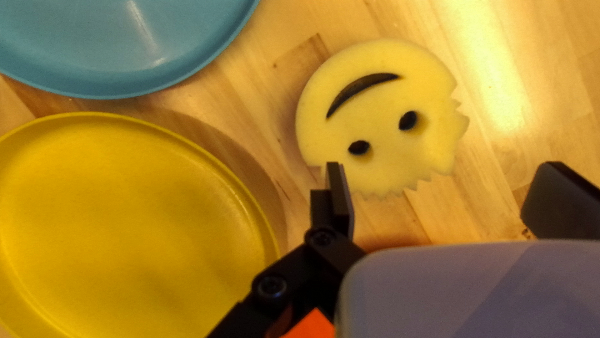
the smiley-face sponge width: 10 centimetres.
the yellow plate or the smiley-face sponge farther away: The yellow plate.
